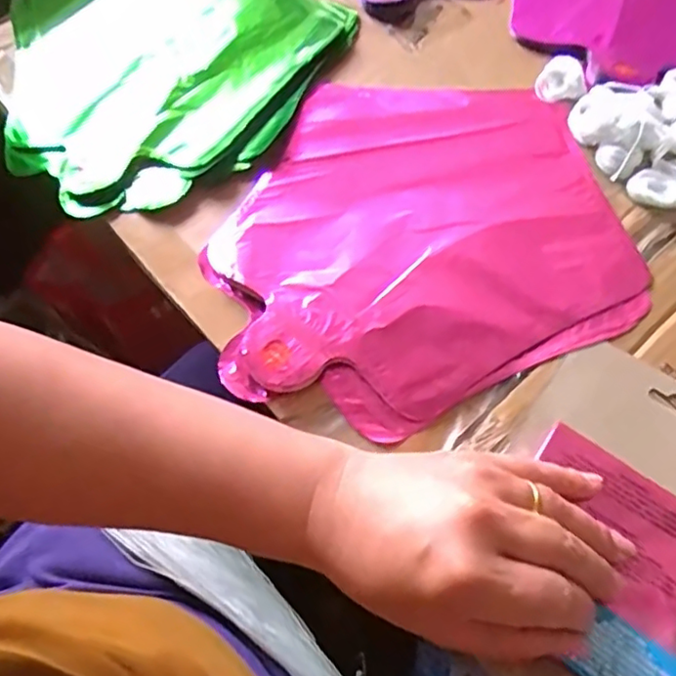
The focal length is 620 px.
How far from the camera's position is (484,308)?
0.342 m

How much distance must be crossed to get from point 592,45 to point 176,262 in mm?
336

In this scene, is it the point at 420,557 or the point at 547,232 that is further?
the point at 547,232

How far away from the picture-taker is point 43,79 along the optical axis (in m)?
0.495

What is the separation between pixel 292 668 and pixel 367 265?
26.9 cm

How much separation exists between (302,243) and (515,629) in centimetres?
22.9

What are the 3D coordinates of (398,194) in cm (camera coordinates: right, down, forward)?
(3.7, -8.9, 38.5)

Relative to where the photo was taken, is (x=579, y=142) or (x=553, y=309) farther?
(x=579, y=142)

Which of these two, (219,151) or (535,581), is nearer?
(535,581)

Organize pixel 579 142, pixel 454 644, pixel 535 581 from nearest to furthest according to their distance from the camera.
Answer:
pixel 535 581 < pixel 454 644 < pixel 579 142

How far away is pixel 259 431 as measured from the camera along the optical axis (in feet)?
0.898

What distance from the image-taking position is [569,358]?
333 mm

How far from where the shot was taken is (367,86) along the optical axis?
44.3cm

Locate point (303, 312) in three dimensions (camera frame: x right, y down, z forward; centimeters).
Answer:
(-1.9, -1.4, 34.1)

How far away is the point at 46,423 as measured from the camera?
0.245 m

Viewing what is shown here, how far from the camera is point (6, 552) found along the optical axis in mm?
464

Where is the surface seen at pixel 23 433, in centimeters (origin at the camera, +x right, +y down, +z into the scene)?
(-12.3, 3.7, 24.4)

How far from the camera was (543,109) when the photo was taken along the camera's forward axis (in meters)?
0.420

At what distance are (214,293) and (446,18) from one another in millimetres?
299

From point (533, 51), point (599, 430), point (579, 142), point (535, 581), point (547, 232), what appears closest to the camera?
point (535, 581)

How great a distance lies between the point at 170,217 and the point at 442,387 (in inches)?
7.86

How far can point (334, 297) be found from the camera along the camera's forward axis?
0.348 metres

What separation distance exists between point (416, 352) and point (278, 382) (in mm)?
74
